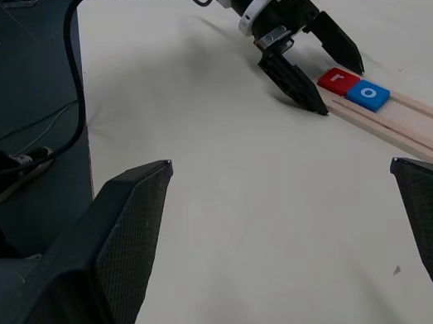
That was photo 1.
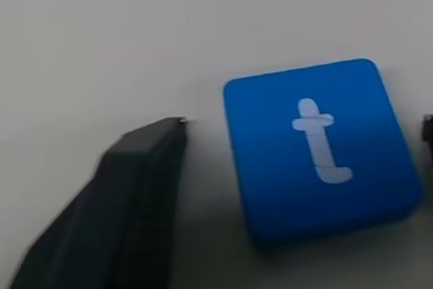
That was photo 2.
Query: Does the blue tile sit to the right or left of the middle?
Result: right
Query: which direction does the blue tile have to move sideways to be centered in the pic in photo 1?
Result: left
